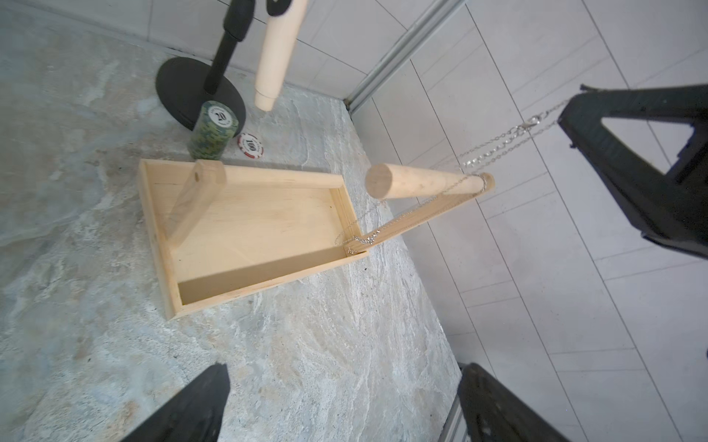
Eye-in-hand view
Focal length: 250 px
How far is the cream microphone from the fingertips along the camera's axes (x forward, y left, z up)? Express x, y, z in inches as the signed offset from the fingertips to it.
(5.9, 2.3, 9.6)
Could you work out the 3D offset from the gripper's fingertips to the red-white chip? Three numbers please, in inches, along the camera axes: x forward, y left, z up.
(11.0, 5.6, 6.9)
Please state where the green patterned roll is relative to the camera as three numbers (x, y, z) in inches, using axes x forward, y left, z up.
(11.0, 5.6, 4.5)
